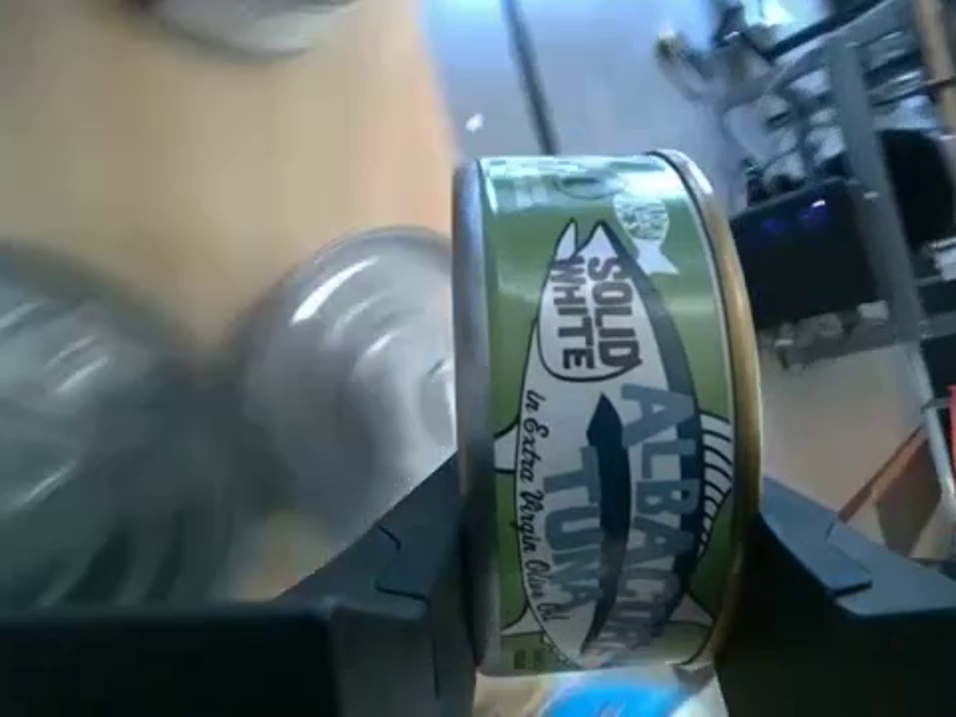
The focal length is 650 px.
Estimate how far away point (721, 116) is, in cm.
293.7
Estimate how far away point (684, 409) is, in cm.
7.5
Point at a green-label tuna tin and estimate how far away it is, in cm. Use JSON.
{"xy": [608, 399], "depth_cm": 7.3}
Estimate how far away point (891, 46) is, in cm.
283.8
